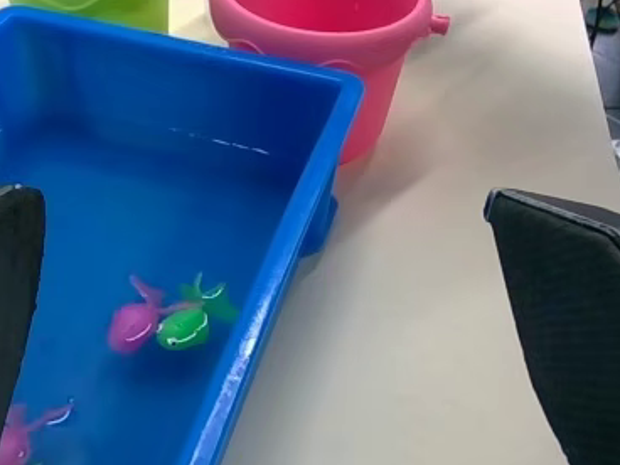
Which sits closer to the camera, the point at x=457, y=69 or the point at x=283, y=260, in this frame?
the point at x=283, y=260

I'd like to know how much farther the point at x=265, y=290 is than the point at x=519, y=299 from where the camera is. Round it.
approx. 13cm

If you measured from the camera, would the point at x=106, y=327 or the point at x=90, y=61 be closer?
the point at x=106, y=327

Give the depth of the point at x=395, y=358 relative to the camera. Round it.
approx. 31cm

